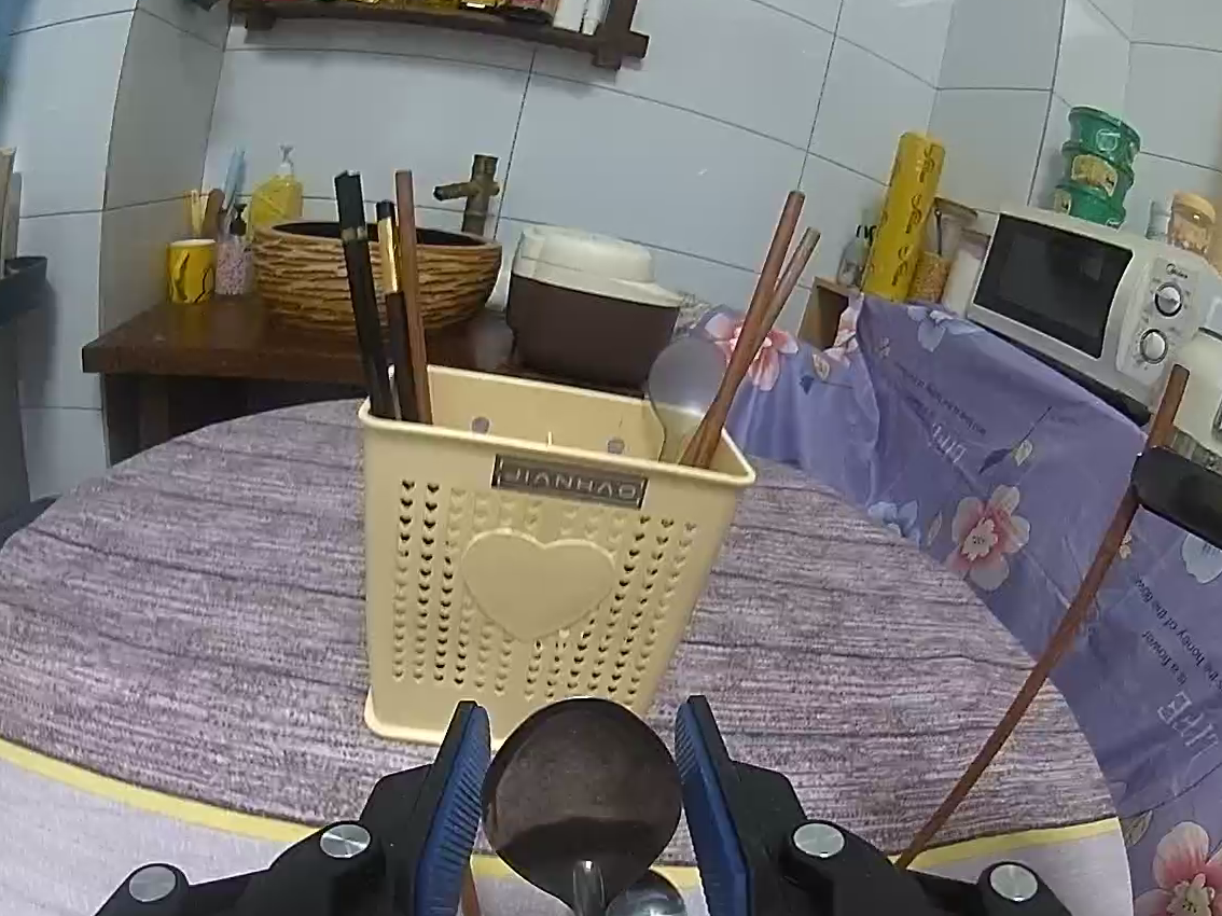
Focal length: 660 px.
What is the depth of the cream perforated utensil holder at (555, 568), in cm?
24.8
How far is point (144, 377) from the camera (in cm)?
73.5
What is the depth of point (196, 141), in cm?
86.9
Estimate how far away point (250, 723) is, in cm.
27.2
